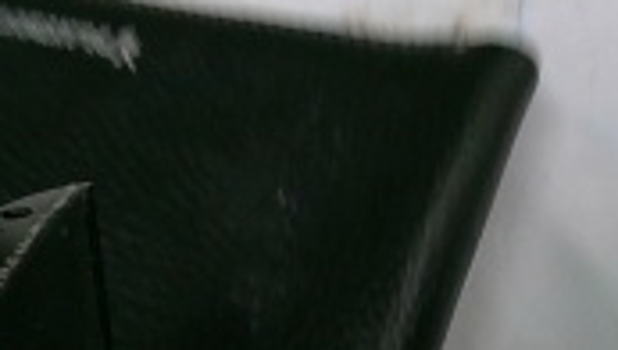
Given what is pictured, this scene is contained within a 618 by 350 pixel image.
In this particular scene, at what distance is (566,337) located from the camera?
10.6 cm

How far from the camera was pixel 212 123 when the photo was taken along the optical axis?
0.379ft

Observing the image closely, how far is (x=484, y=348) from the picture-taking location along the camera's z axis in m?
0.108

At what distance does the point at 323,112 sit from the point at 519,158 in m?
0.033

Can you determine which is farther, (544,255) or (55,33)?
(55,33)

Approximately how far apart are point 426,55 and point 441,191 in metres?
0.024

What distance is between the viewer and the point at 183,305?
100 mm

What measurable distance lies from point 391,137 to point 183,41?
0.040 meters

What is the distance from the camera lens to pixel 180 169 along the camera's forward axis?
0.356 ft

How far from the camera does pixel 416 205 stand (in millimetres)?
104

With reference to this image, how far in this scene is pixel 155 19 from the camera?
0.134 m

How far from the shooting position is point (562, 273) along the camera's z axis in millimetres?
112

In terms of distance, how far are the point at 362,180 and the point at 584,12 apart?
0.186 ft

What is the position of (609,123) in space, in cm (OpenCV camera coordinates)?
(4.7, -0.8, 12.4)

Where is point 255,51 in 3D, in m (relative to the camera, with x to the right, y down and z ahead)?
(-0.008, -0.019, 0.125)

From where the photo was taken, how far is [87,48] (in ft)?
0.438

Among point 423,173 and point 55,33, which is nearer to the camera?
point 423,173

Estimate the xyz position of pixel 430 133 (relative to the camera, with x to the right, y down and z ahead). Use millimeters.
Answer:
(17, -5, 110)

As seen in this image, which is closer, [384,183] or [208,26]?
[384,183]

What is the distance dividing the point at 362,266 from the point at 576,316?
0.033 metres
